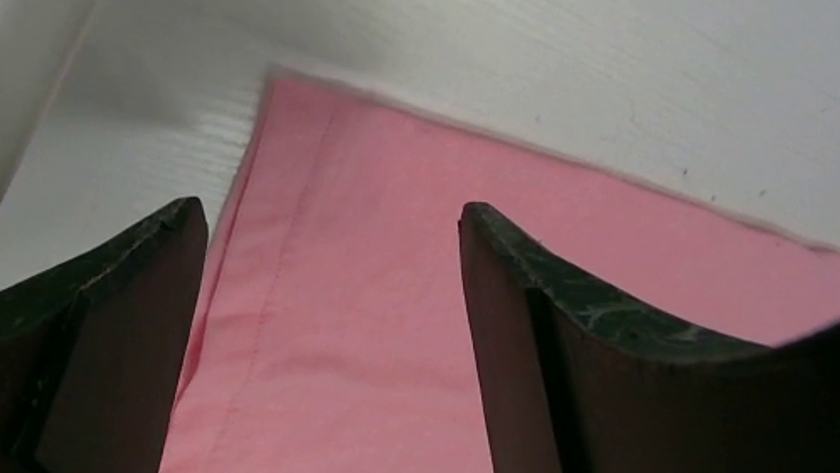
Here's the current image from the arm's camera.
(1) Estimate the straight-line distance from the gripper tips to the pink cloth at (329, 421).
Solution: The fingertips are 0.117 m from the pink cloth.
